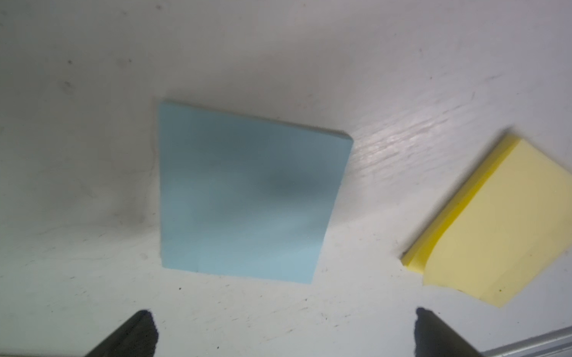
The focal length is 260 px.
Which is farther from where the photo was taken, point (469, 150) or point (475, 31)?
point (469, 150)

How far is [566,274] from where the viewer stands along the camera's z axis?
0.152 meters

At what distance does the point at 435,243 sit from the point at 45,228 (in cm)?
18.7

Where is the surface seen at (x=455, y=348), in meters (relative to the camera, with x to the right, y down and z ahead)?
(0.048, 0.045, 0.072)

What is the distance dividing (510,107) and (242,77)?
0.110 m

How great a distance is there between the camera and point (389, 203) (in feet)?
0.406

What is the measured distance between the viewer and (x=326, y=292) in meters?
0.148

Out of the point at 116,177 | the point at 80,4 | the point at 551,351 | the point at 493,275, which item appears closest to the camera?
the point at 80,4

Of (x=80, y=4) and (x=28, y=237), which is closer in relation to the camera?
(x=80, y=4)

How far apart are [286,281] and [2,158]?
5.32 inches

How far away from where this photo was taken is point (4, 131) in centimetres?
10.2

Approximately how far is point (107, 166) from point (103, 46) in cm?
4.5

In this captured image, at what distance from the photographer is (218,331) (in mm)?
159

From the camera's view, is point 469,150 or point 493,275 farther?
point 493,275

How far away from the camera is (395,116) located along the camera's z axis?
0.105 meters

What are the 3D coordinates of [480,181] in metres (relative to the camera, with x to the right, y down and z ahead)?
(0.089, 0.001, 0.115)

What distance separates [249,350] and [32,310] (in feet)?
0.408

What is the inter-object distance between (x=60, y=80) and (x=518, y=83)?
17.5 centimetres

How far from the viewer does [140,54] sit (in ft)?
0.301

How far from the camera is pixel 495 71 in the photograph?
0.324 feet

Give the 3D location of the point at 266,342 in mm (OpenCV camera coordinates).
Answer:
(-12, 99, 166)

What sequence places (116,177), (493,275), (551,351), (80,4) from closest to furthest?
1. (80,4)
2. (116,177)
3. (493,275)
4. (551,351)

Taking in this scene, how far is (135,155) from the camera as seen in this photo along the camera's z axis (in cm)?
10.8
